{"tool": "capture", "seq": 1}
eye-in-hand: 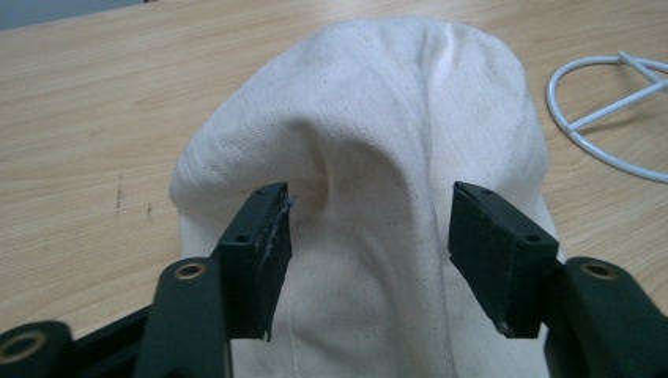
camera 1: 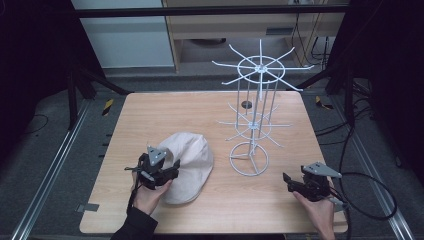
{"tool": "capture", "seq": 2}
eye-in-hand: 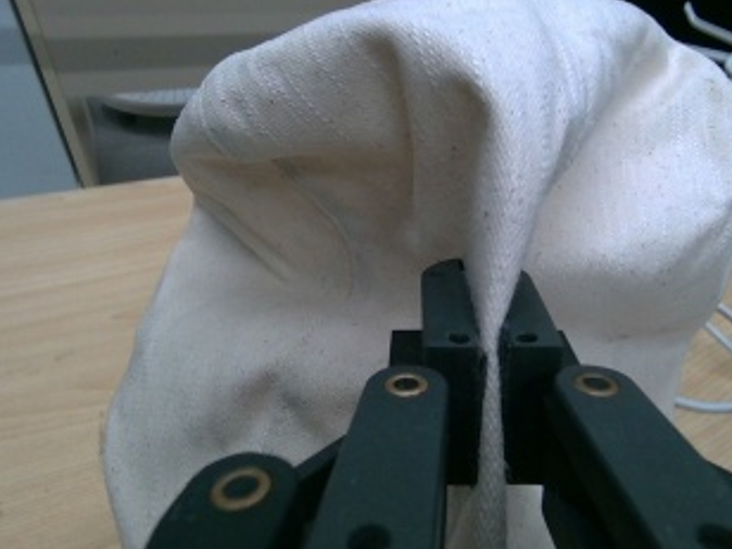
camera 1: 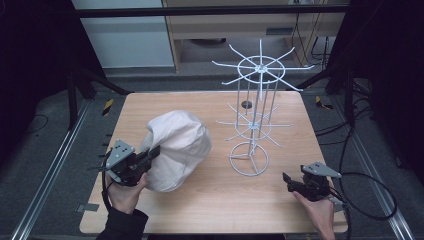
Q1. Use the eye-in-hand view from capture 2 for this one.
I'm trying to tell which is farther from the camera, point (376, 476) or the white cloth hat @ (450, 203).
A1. The white cloth hat @ (450, 203)

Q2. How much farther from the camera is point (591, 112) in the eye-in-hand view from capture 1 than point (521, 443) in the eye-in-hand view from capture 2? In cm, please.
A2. 17.8 centimeters

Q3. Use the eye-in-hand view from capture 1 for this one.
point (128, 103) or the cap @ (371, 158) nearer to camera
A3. The cap @ (371, 158)

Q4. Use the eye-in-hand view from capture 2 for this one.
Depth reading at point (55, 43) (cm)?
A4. 116.8 centimeters

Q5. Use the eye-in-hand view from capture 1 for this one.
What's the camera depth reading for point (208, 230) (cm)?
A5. 15.0 centimeters

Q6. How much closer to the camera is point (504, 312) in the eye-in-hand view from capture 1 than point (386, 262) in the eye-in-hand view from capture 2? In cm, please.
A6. 6.2 centimeters

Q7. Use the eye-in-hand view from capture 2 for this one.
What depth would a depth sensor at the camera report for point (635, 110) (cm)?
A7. 14.0 centimeters

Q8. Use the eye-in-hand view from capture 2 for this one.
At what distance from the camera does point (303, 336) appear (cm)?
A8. 14.2 centimeters

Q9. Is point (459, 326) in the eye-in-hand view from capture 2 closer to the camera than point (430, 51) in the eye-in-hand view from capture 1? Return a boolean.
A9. True

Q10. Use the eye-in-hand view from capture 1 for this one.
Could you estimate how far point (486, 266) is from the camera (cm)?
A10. 8.2 centimeters

